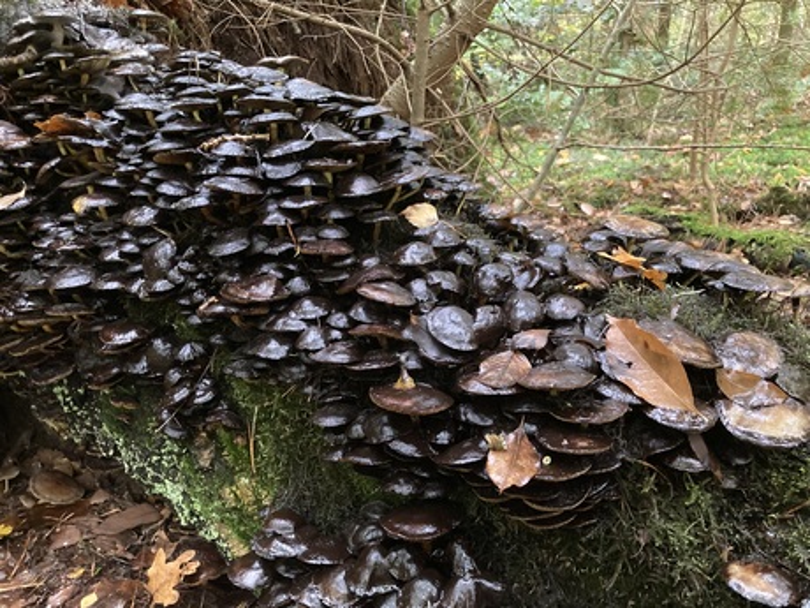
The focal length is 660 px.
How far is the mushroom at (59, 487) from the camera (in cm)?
102.0
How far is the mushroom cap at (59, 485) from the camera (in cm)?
102.0
